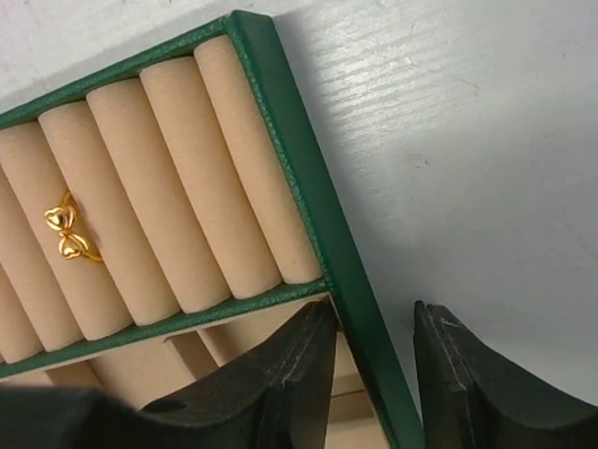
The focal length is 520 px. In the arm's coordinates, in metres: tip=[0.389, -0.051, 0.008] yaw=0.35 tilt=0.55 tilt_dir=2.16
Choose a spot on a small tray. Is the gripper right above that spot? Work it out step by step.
Small tray: at (307, 177)
Going straight down, the gripper lands at: (366, 293)
Gap right in the image ≈ -0.013 m
Gap up in the image ≈ 0.037 m
Image right, in the arm's axes = (cos(yaw), sin(yaw)) = (cos(0.35), sin(0.35)) = (0.939, 0.343)
Image up, in the arm's axes = (-sin(yaw), cos(yaw)) = (-0.343, 0.939)
Move = gap right × image right + gap up × image up = -0.013 × (0.939, 0.343) + 0.037 × (-0.343, 0.939) = (-0.025, 0.030) m
Target = tip + move = (0.389, -0.051) + (-0.025, 0.030) = (0.364, -0.021) m
Length of the move = √((-0.025)² + 0.030²) = 0.039 m
Lined up (within 0.02 m)? 0.039 ≥ 0.02, so no
